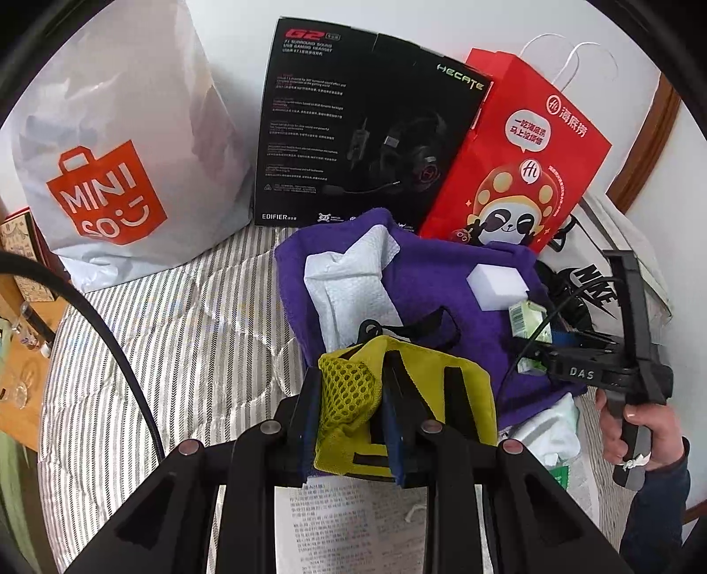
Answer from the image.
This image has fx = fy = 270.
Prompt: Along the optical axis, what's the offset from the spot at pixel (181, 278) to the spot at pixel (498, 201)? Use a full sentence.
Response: From the camera, the spot at pixel (498, 201) is more distant than the spot at pixel (181, 278) by 5.2 cm.

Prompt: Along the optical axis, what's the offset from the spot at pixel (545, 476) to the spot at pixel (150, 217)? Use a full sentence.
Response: From the camera, the spot at pixel (150, 217) is more distant than the spot at pixel (545, 476) by 11.4 cm.

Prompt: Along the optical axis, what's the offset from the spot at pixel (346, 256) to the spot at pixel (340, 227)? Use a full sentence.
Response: From the camera, the spot at pixel (340, 227) is more distant than the spot at pixel (346, 256) by 6.3 cm.

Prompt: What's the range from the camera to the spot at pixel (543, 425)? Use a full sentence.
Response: The distance between the lens and the spot at pixel (543, 425) is 18.5 cm.

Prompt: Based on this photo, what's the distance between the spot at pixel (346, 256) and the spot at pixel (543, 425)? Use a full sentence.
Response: The distance of the spot at pixel (346, 256) from the spot at pixel (543, 425) is about 23.5 cm.

